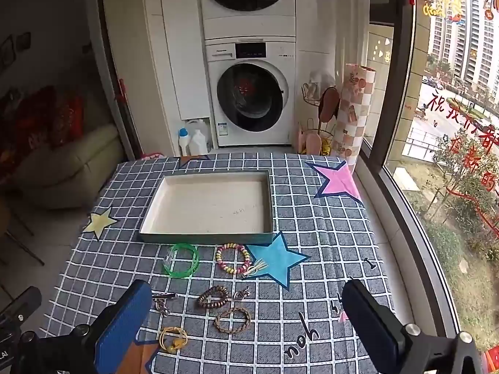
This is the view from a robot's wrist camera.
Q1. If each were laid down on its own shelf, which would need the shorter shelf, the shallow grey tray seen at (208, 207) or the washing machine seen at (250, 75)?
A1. The shallow grey tray.

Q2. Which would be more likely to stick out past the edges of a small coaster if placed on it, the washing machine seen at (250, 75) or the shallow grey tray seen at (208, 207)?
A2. The washing machine.

